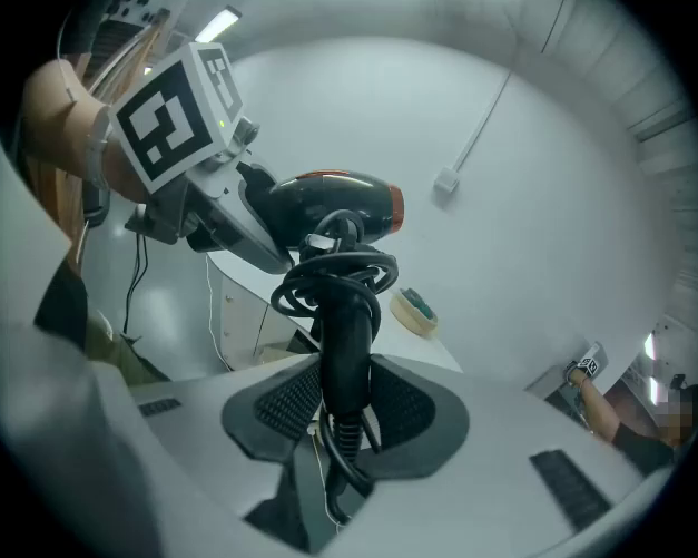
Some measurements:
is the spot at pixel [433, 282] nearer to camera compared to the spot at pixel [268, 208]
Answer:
no
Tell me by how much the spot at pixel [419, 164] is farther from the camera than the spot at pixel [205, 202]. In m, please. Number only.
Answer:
0.579
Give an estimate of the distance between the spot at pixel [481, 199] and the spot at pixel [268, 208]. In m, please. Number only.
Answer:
0.849
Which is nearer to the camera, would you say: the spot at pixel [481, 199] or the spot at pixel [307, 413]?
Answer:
spot at pixel [307, 413]
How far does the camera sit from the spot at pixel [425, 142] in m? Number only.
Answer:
0.627
